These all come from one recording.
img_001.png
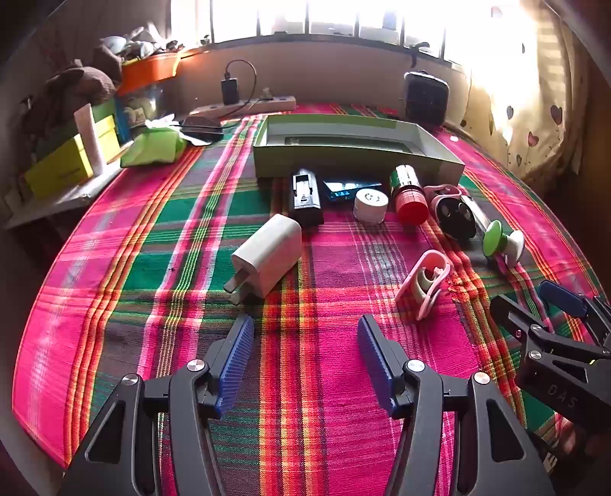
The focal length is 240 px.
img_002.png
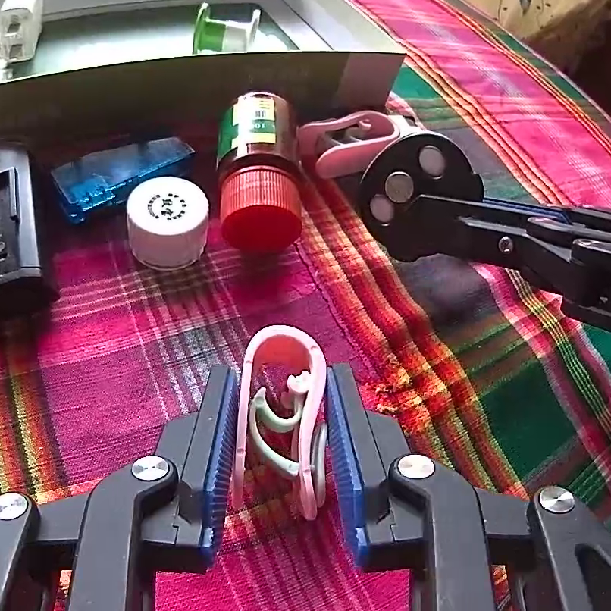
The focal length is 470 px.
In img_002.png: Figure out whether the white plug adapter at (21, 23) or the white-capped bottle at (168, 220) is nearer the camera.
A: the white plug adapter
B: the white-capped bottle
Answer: B
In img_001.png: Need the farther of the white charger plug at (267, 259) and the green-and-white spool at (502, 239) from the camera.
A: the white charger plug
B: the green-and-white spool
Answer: B
